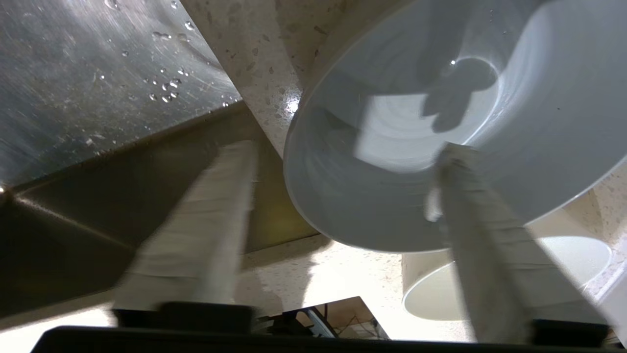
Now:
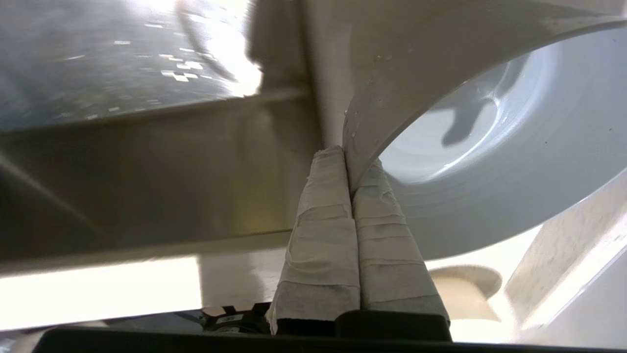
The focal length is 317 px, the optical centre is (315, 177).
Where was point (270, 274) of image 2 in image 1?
[274, 287]
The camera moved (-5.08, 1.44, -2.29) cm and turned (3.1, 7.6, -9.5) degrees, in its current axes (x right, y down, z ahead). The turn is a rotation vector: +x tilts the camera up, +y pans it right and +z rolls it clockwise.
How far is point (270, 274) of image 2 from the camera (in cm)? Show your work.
Match in image 1: (274, 287)
Lens distortion: small
Without the rotation = (274, 287) rotated by (-3.1, -7.6, 9.5) degrees = (209, 298)
Disparity in x = 209 - 270 = -61 px
Pixels from centre = 209 - 315 = -106 px
Depth = (focal length × move right - pixels from centre × move ahead) / disparity = (317 × (-5.08) - (-106) × (-2.29)) / (-61) = (-1610.36 - 242.74) / (-61) = -1853.1 / (-61) = 30.4 cm
